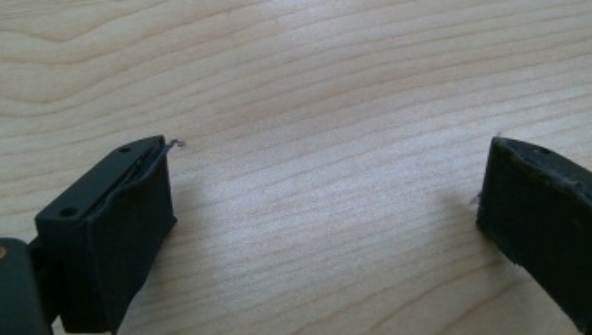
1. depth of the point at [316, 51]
I'd estimate 12.5 cm.
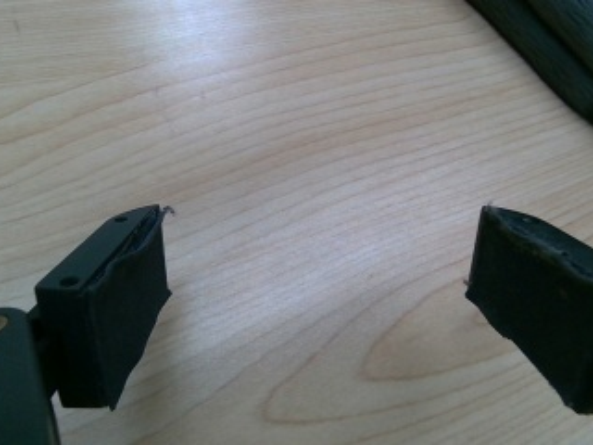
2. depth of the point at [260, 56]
I'd estimate 16.7 cm.
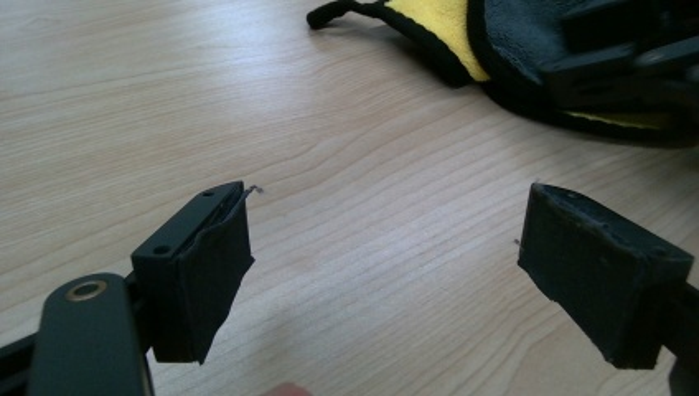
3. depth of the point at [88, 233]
I'd estimate 14.4 cm.
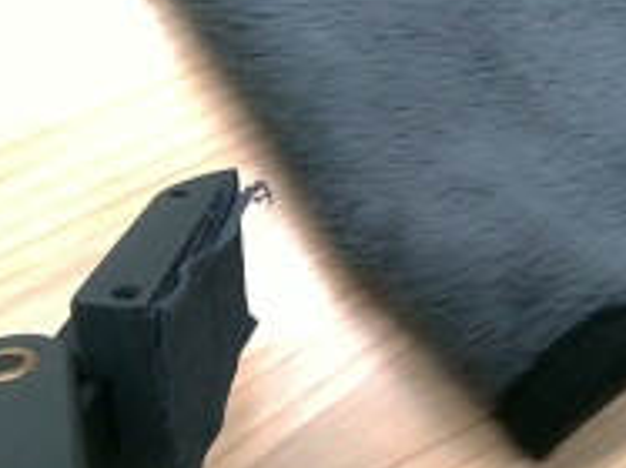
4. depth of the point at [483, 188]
I'd estimate 13.9 cm.
